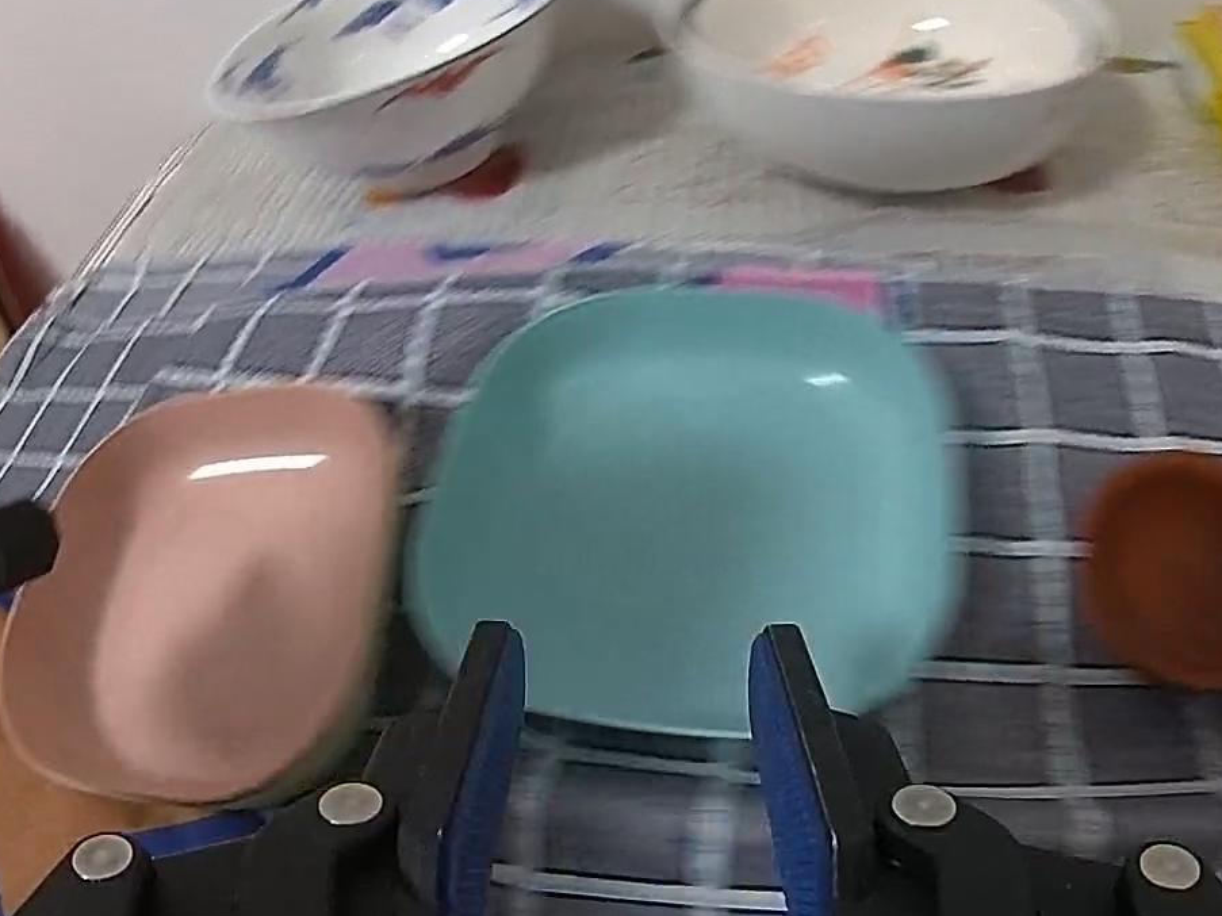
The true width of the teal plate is 14.2 cm.
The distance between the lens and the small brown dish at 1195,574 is 19.2 cm.
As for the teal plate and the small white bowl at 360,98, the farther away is the small white bowl.
